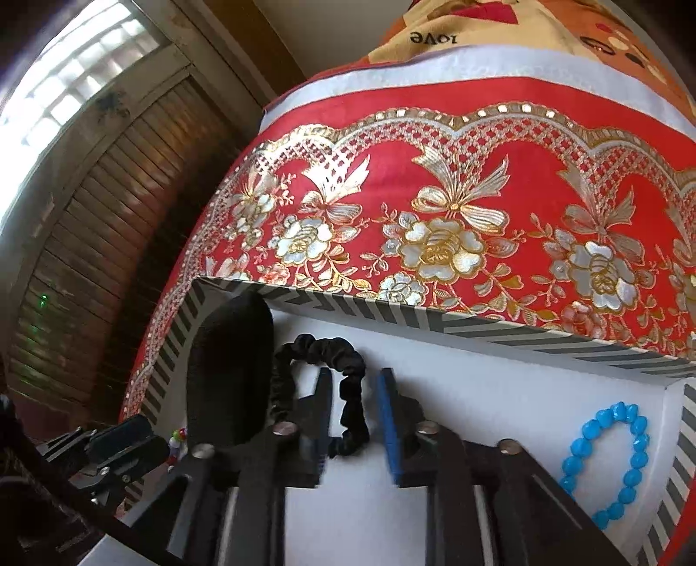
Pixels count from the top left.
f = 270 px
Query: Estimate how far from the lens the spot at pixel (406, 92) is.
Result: 18.1 centimeters
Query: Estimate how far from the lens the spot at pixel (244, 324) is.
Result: 15.4 centimeters
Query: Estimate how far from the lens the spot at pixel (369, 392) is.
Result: 13.2 centimeters
